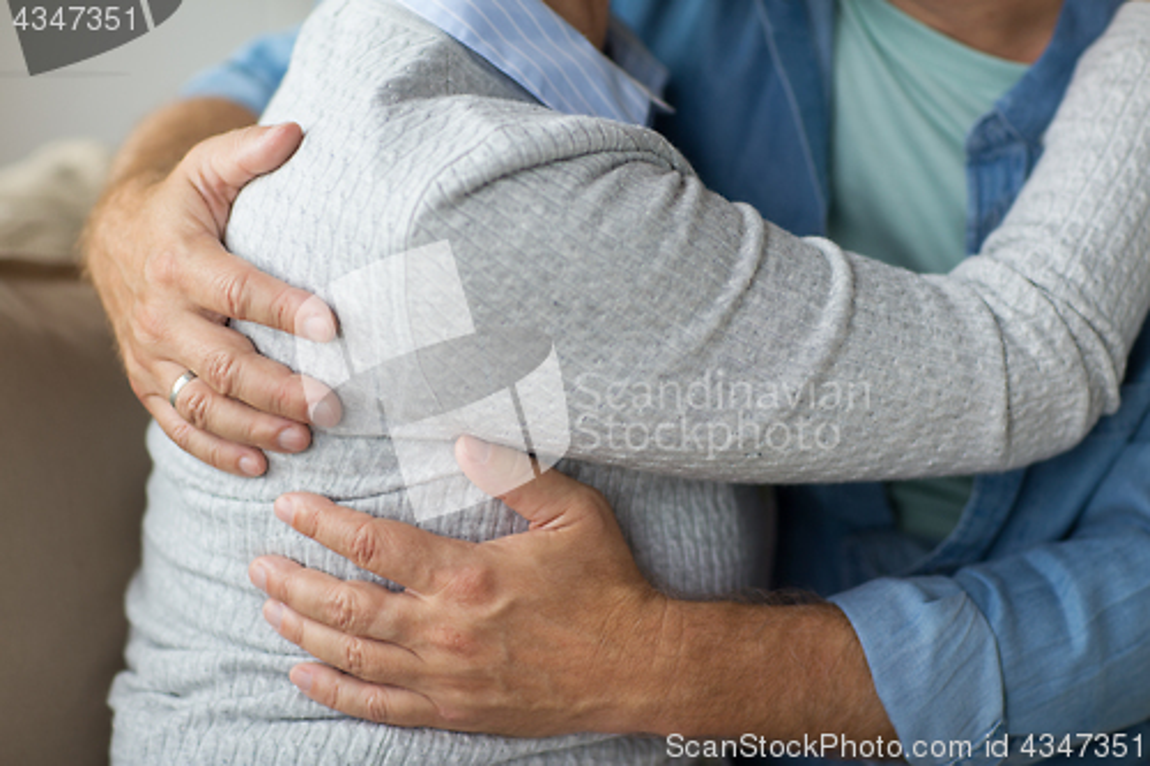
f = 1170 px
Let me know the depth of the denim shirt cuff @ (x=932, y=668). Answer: approximately 573 millimeters
